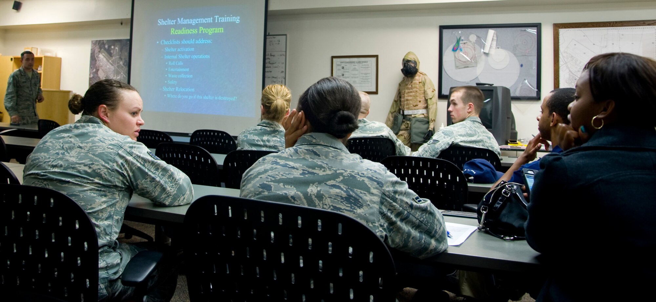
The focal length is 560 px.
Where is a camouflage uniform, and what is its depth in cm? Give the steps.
Location: (348, 191)
Edge pixels: (261, 158), (444, 231)
Span in pixels = sqrt((444 - 261)**2 + (231 - 158)**2) = 197 px
Real span ~ 68.3 cm
Distance from the camera = focal length * real span / span in pixels = 560 * 68.3 / 197 = 194.2 cm
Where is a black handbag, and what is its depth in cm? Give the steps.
Location: (503, 212)
Edge pixels: (502, 238), (505, 182)
Span in pixels = sqrt((505 - 502)**2 + (238 - 182)**2) = 56 px
Real span ~ 21.4 cm
Distance from the camera = focal length * real span / span in pixels = 560 * 21.4 / 56 = 214.0 cm
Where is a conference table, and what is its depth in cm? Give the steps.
Location: (456, 256)
Edge pixels: (7, 166), (538, 260)
Span in pixels = sqrt((538 - 7)**2 + (260 - 166)**2) = 539 px
Real span ~ 193.7 cm
Distance from the camera = focal length * real span / span in pixels = 560 * 193.7 / 539 = 201.2 cm
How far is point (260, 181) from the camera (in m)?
1.99
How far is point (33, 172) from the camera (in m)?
2.32
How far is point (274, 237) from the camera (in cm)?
178.8
